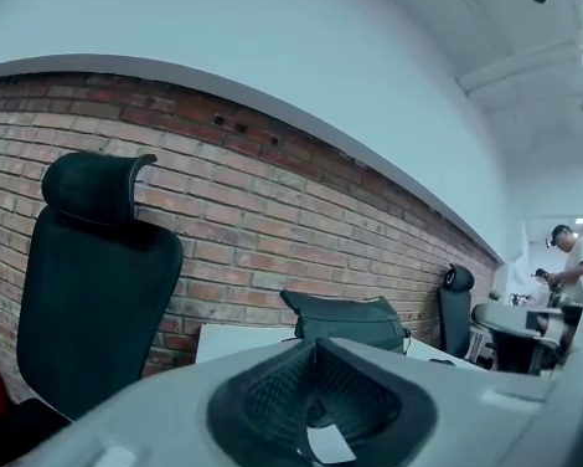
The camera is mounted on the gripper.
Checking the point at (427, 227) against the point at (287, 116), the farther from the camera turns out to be the point at (427, 227).
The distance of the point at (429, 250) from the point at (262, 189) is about 100 cm.
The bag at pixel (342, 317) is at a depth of 30 cm.
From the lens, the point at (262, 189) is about 60 cm away.
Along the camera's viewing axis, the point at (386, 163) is 64 cm out.
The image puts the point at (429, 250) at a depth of 93 cm.
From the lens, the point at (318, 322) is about 27 cm away.
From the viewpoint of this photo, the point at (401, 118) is 66 cm away.
